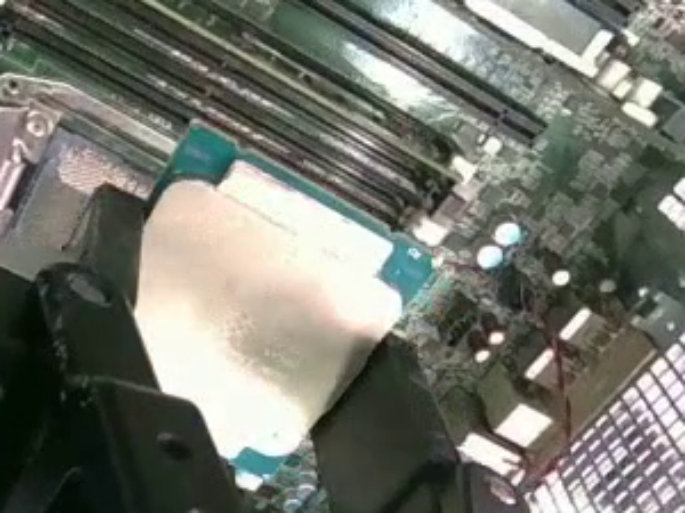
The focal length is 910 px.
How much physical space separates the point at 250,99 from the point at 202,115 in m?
0.02

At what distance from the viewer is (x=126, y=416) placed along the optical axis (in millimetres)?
83

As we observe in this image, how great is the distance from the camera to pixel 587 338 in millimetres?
317

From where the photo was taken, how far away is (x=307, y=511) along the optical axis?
0.36 meters

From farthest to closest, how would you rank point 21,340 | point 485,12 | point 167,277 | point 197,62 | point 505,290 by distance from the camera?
point 505,290
point 197,62
point 485,12
point 167,277
point 21,340

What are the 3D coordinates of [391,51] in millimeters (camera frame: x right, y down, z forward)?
(13, -60, 280)

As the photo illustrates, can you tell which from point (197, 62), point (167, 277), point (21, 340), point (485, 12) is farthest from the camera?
point (197, 62)

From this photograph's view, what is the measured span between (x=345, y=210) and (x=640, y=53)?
18.2 cm

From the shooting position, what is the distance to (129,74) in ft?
0.90

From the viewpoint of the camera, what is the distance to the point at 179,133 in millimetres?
286

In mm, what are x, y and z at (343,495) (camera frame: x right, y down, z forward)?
(0, 37, 140)

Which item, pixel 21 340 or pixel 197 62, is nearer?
pixel 21 340

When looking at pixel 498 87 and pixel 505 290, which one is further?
pixel 505 290

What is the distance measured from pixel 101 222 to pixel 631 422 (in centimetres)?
21.1

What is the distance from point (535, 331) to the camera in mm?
328

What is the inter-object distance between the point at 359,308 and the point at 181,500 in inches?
2.80

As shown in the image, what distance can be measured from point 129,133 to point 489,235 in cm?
12.2

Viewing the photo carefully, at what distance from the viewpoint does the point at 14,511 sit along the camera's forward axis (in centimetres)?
9.0

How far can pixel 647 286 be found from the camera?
0.31m

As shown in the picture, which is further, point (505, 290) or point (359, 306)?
point (505, 290)

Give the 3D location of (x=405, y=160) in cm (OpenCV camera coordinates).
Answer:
(1.9, -3.0, 29.7)

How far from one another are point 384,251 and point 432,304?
183 millimetres

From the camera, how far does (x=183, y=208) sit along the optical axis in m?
0.13
